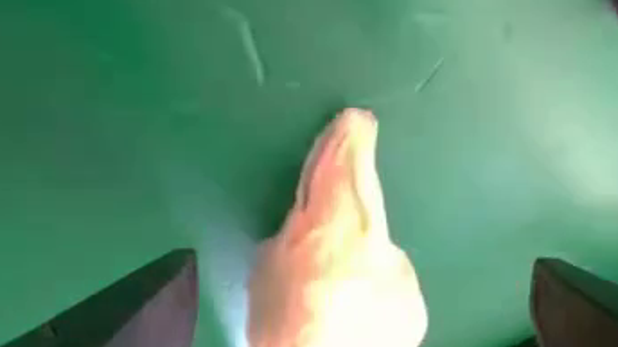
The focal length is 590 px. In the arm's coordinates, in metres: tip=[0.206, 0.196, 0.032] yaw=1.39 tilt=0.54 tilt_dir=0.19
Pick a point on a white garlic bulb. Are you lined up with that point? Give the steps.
White garlic bulb: pixel (333, 272)
Going straight down, the gripper lands at: (348, 194)
Offset right in the image: about -0.006 m
Offset up in the image: about -0.010 m
Image right, in the arm's axes = (cos(yaw), sin(yaw)) = (cos(1.39), sin(1.39)) = (0.180, 0.984)
Image up, in the arm's axes = (-sin(yaw), cos(yaw)) = (-0.984, 0.180)
Move = offset right * image right + offset up * image up = -0.006 * (0.180, 0.984) + (-0.010) * (-0.984, 0.180) = (0.009, -0.008) m
Goal = tip + move = (0.206, 0.196) + (0.009, -0.008) = (0.215, 0.188) m
Distance to move = sqrt(0.009^2 + (-0.008)^2) = 0.012 m
Lined up (within 0.02 m)? 0.012 < 0.02, so yes
